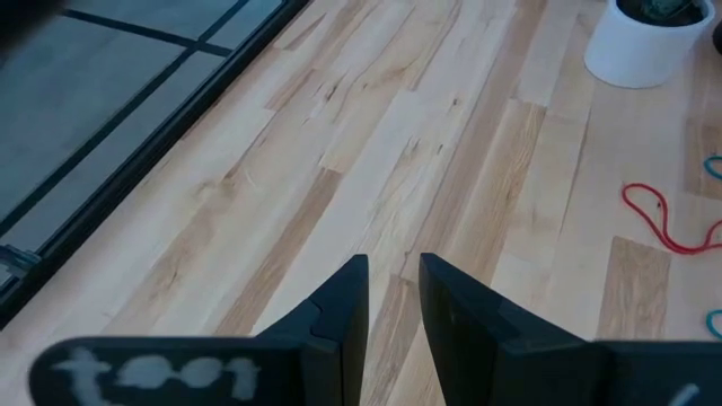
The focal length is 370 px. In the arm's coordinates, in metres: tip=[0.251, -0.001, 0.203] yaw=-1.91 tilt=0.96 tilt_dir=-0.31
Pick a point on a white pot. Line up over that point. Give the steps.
White pot: at (637, 51)
Where the gripper would land: (392, 387)
Gap right in the picture ~ 0.281 m
Gap up in the picture ~ 0.315 m
Picture right, in the arm's axes = (cos(yaw), sin(yaw)) = (cos(-1.91), sin(-1.91)) = (-0.333, -0.943)
Picture up, in the arm's axes = (-sin(yaw), cos(yaw)) = (0.943, -0.333)
Move = gap right * picture right + gap up * picture up = 0.281 * (-0.333, -0.943) + 0.315 * (0.943, -0.333) = (0.203, -0.370) m
Target = tip + move = (0.251, -0.001) + (0.203, -0.370) = (0.454, -0.371) m
Distance to move = sqrt(0.203**2 + (-0.370)**2) = 0.422 m
Lined up to begin with (within 0.02 m)? 0.422 >= 0.02, so no
